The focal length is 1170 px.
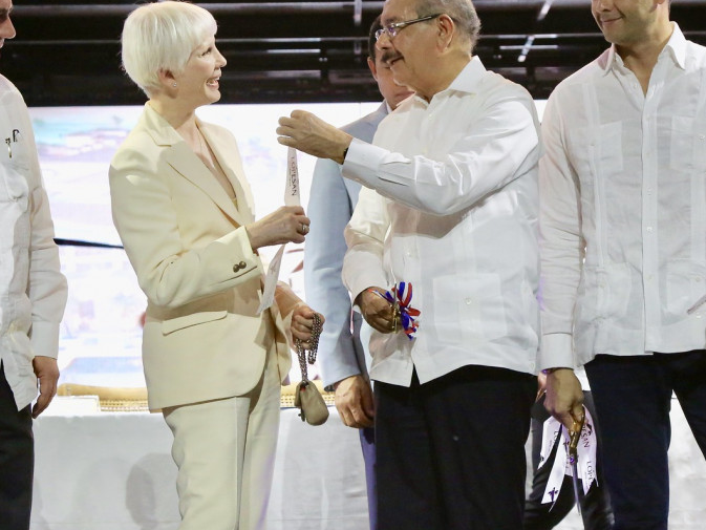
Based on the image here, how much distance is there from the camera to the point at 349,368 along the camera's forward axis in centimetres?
307

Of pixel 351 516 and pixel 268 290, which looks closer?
pixel 268 290

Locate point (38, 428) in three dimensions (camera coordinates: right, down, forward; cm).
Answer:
(-94, 49, 368)

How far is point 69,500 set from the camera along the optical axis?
12.1 feet

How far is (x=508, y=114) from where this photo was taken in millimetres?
2461

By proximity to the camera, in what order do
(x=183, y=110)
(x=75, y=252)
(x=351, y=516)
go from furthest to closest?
(x=75, y=252)
(x=351, y=516)
(x=183, y=110)

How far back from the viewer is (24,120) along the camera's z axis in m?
2.90

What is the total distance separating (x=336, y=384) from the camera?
308 centimetres

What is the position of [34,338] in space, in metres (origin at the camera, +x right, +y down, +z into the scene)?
(-0.76, 0.17, 2.90)

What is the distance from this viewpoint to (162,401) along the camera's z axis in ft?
9.03

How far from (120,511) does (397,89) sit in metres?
1.55

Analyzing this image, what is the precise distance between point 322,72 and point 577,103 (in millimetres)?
5819

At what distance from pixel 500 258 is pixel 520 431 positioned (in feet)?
1.19

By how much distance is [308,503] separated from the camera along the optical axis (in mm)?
3706

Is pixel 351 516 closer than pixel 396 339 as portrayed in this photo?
No

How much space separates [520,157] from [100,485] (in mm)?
1900

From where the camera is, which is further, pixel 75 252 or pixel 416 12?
pixel 75 252

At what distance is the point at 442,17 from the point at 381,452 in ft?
3.10

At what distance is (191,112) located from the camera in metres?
2.91

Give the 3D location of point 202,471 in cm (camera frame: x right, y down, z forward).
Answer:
(-33, 46, 270)

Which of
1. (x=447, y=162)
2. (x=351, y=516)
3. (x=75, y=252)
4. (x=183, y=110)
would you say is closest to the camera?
(x=447, y=162)

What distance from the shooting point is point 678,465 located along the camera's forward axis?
358 cm

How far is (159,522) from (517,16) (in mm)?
5037
